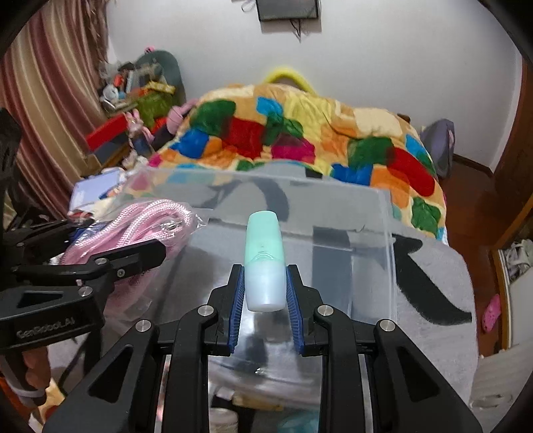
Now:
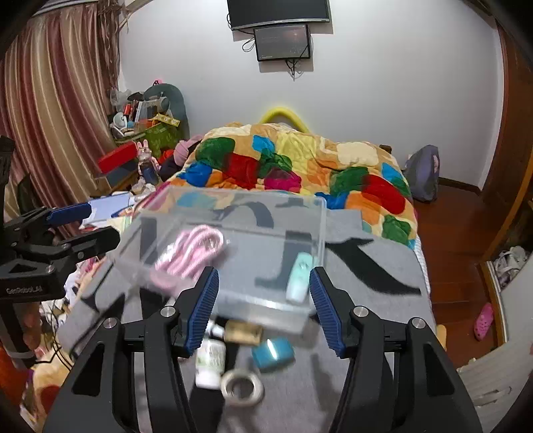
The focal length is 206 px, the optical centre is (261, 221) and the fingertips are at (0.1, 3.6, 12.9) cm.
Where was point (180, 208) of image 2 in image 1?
[172, 185]
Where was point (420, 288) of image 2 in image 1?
[471, 311]
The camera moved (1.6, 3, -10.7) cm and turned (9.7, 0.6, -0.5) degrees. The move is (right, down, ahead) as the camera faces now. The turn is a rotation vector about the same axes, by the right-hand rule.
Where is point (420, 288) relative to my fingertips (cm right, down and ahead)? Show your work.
In image 1: (471, 311)
Lens distortion: too large to triangulate
Estimated depth ~ 20.8 cm
Right of the camera ~ 21.7 cm
Down from the camera ~ 9.2 cm
Offset = (right, down, depth) - fingertips = (21.7, 9.2, 20.8) - (0.1, 3.6, 12.9) = (21.6, 5.6, 7.9) cm
Would the fingertips close on that exact spot? no
